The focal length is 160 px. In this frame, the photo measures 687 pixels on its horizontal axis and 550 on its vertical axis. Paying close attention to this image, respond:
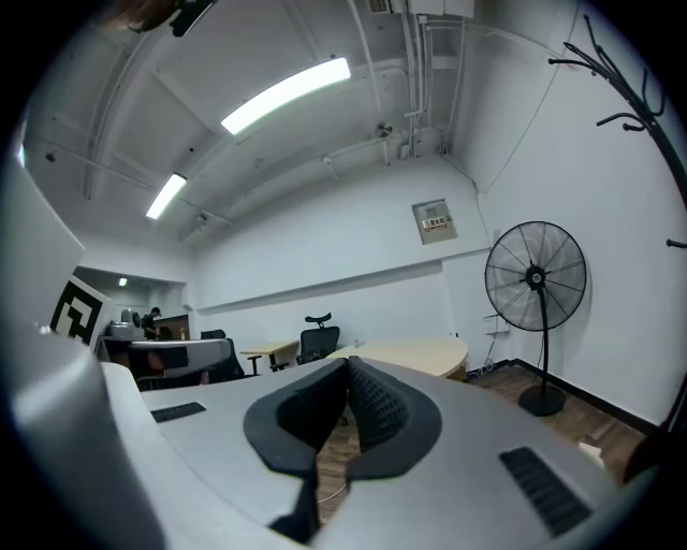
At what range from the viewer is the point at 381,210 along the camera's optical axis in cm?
230.3

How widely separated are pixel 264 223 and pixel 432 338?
10.767 ft

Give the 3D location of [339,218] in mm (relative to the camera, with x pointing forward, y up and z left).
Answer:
(2481, 918, 73)

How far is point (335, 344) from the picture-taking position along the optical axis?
194.2 centimetres

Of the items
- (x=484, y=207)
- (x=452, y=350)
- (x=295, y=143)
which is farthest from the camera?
(x=295, y=143)

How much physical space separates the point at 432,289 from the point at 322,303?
1.589 meters

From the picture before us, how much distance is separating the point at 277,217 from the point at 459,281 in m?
3.171

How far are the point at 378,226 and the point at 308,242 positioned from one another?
1.121 meters

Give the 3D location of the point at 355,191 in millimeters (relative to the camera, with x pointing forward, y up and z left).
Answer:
(2477, 1383, -184)

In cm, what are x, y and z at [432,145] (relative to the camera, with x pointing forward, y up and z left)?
(210.7, 218.5, -144.8)

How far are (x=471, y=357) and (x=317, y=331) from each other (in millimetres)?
2085

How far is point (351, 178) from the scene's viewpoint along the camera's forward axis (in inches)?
100.17

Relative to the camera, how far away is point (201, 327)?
136.71 inches

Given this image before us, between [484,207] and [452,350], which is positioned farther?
[484,207]

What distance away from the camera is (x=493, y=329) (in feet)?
5.284

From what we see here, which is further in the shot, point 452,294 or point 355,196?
point 355,196

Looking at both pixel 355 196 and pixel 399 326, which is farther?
pixel 355 196

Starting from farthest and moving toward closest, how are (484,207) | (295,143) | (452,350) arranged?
(295,143) → (484,207) → (452,350)

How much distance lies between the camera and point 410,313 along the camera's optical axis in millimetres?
2086

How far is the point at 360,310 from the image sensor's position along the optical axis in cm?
231.8

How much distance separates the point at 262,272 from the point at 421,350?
276.9cm

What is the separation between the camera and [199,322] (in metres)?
3.521

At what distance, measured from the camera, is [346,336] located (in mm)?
2323
